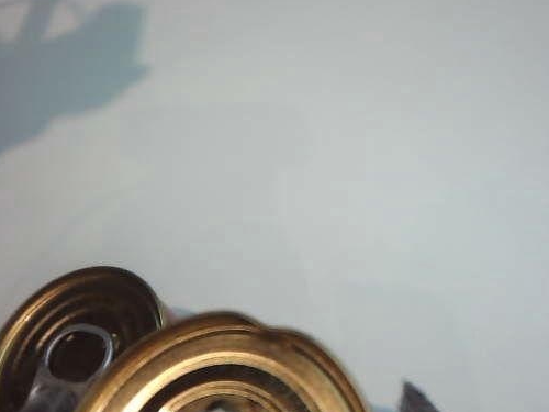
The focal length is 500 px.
Estimate how far from the lens the lone can located at 69,348 is. Answer in a sentence.
=> It's roughly 0.137 meters from the lens.
Find the distance between point 452,274 and the camera. Answer in a sentence.
=> Point 452,274 sits about 0.158 meters away.
hey which is further back, point 40,52 or point 160,82
Answer in a sentence.
=> Point 40,52 is further away.
is the camera less than 0.3 meters away from point 432,212
=> Yep
Give the 3D distance separating point 452,274 and the lone can located at 69,348. Tell me briefly.
=> Best guess: 0.115 meters.
